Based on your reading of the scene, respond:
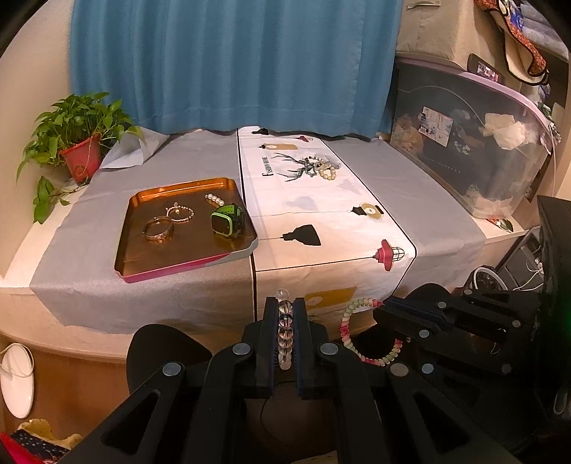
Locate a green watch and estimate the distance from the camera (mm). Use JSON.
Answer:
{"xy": [226, 221], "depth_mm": 370}

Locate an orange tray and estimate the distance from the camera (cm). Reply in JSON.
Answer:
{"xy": [139, 257], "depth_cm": 33.5}

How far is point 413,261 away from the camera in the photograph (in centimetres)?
41.8

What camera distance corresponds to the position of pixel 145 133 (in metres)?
0.601

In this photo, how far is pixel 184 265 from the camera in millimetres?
317

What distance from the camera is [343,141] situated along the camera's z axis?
87.3cm

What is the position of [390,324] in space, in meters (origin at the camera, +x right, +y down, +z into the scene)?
(0.075, 0.064, 0.140)

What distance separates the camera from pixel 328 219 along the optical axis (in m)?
0.453

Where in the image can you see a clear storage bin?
[469,141]

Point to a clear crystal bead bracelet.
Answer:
(284,335)

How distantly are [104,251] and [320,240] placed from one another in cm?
41.1

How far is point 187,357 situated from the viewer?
0.251 m

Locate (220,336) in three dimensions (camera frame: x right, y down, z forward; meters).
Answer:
(-0.139, 0.222, 0.437)

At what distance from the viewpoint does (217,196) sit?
1.586ft

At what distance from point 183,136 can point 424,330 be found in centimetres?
96.2

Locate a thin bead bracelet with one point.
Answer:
(180,213)

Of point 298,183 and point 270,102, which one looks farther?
point 270,102

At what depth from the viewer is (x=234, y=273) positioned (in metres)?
0.335

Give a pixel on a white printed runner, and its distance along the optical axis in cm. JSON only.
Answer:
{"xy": [325, 223], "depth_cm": 44.2}

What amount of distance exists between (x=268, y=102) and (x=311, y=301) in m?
0.704

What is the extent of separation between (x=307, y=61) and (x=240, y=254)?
28.15 inches

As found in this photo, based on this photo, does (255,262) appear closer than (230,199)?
Yes

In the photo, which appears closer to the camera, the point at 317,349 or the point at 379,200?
the point at 317,349
